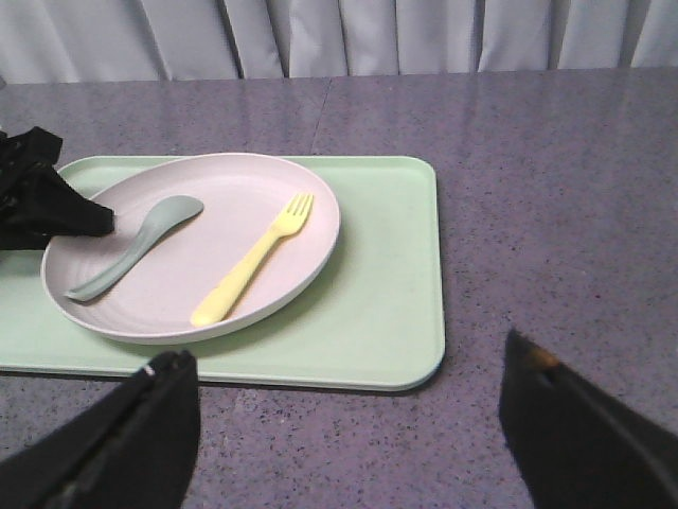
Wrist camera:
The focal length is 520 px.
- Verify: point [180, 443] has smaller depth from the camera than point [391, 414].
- yes
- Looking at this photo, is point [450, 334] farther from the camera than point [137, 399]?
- yes
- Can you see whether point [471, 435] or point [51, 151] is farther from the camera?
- point [51, 151]
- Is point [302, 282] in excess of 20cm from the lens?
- yes
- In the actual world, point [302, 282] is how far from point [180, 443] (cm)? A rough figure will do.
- 25cm
